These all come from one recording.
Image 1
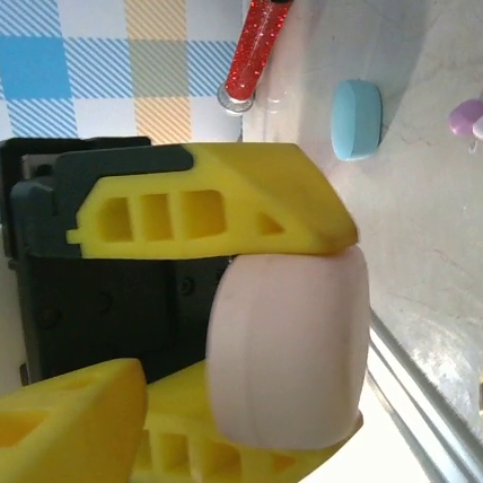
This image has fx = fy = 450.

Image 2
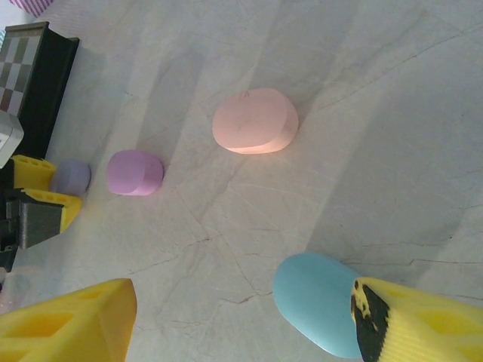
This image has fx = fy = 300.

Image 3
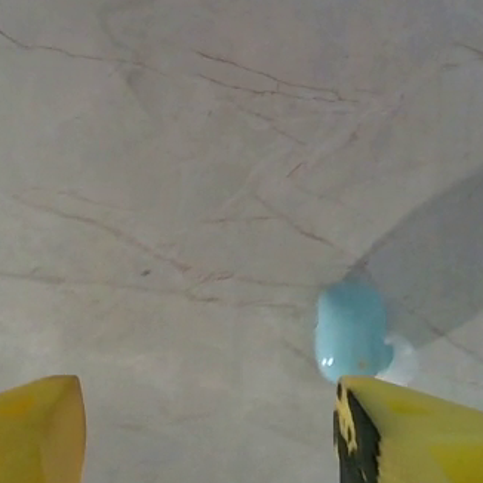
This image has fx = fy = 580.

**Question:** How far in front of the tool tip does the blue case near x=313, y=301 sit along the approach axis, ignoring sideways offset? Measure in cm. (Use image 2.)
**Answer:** 4.1 centimetres from the fingertips.

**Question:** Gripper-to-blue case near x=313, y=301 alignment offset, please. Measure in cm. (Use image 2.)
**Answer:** Correction is 3.7 centimetres right and 5.0 centimetres down.

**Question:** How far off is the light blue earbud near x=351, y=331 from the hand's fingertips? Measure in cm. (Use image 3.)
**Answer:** Around 4.3 centimetres, I'd say.

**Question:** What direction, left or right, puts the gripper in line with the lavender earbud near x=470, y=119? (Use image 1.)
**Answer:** I'd say right.

